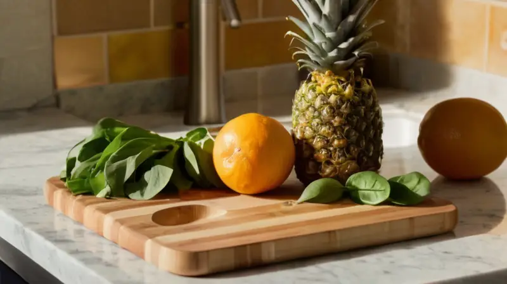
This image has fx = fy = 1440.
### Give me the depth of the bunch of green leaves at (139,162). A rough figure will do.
135cm

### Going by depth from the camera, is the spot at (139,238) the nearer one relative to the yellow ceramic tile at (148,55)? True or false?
true

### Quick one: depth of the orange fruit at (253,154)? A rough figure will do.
135cm

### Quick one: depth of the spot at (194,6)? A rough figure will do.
182cm

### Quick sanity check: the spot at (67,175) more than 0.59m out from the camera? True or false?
true

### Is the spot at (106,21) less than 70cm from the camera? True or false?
false

